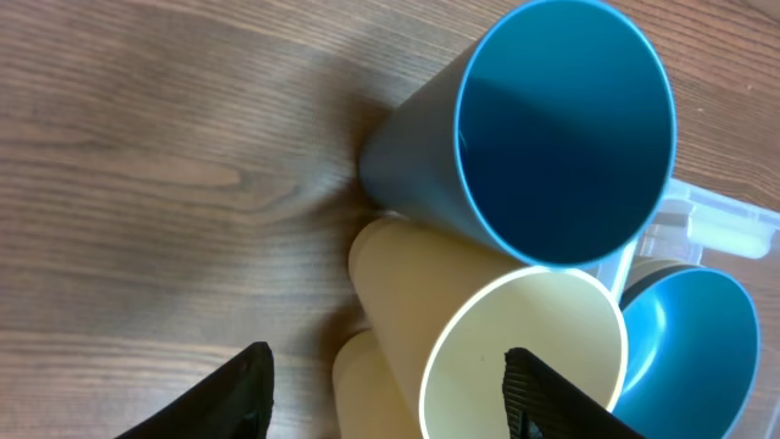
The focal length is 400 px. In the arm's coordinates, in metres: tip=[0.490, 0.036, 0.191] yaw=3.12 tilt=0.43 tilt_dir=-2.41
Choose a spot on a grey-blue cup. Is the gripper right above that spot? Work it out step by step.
Grey-blue cup: pixel (518, 157)
Where the gripper would land: (301, 223)
Gap right in the image ≈ 0.112 m
Gap up in the image ≈ 0.047 m
Image right, in the arm's axes = (cos(yaw), sin(yaw)) = (cos(3.12), sin(3.12)) = (-1.000, 0.022)
Image up, in the arm's axes = (-sin(yaw), cos(yaw)) = (-0.022, -1.000)
Move = gap right × image right + gap up × image up = 0.112 × (-1.000, 0.022) + 0.047 × (-0.022, -1.000) = (-0.113, -0.045) m
Goal = tip + move = (0.490, 0.036) + (-0.113, -0.045) = (0.377, -0.009) m
Length of the move = √((-0.113)² + (-0.045)²) = 0.122 m
Lined up (within 0.02 m)? 0.122 ≥ 0.02, so no
